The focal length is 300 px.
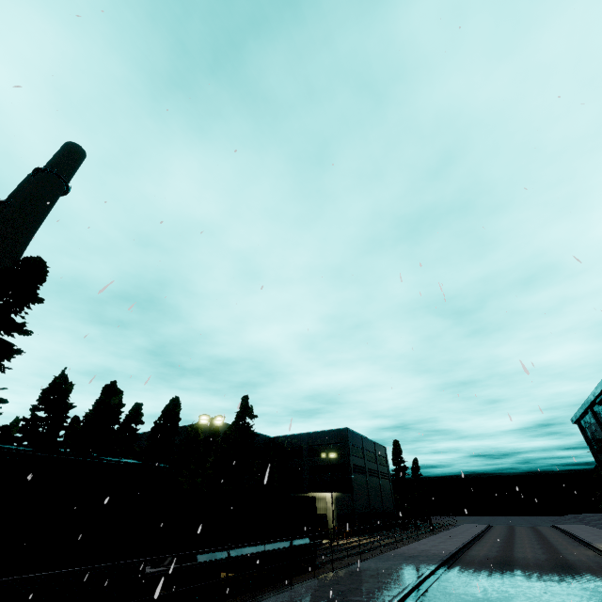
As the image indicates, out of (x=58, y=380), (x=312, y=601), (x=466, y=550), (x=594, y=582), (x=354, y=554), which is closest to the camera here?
(x=312, y=601)

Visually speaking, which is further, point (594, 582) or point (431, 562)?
point (431, 562)

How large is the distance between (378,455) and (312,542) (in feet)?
167

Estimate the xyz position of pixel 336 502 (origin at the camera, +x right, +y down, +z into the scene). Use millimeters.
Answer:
(5013, 28677, 42781)

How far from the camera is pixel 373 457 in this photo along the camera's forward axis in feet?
206

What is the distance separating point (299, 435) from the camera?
57562mm

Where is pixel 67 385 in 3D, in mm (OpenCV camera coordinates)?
(-30334, 10925, 39062)

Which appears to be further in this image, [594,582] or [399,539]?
[399,539]

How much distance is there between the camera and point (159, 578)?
37.9 feet

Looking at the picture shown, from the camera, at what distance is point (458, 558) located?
1005 inches

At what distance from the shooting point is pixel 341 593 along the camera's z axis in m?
14.5

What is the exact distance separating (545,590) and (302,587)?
498 inches

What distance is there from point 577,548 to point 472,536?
12853 mm

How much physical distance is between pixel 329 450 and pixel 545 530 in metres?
38.9

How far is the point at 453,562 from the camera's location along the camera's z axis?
2352cm

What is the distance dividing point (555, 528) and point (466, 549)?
146 ft

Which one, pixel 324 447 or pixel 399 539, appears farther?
pixel 324 447

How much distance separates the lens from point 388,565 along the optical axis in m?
21.1

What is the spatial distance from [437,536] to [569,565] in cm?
2314

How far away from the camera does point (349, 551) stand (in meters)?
27.9

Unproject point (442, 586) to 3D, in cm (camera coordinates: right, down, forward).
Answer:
(784, 1581, 1667)

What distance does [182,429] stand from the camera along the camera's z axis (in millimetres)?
51344

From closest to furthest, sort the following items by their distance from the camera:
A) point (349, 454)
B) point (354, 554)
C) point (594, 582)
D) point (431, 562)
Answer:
1. point (594, 582)
2. point (431, 562)
3. point (354, 554)
4. point (349, 454)
